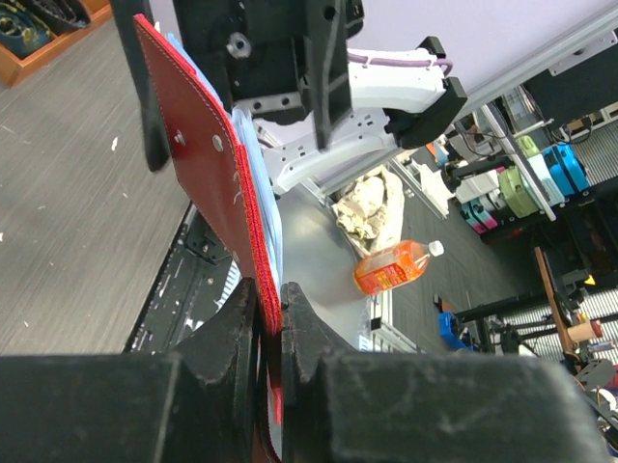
Question: Please tell me the depth of pixel 572,133 as seen from the camera. Report lengths in centimetres. Format: JSON
Answer: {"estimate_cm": 452}

Question: Which is the more faraway one, pixel 617,174 or pixel 49,140? Format: JSON
Answer: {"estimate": "pixel 617,174"}

Question: what depth is pixel 482,251 at
Report lengths in centimetres. Format: JSON
Answer: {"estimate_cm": 509}

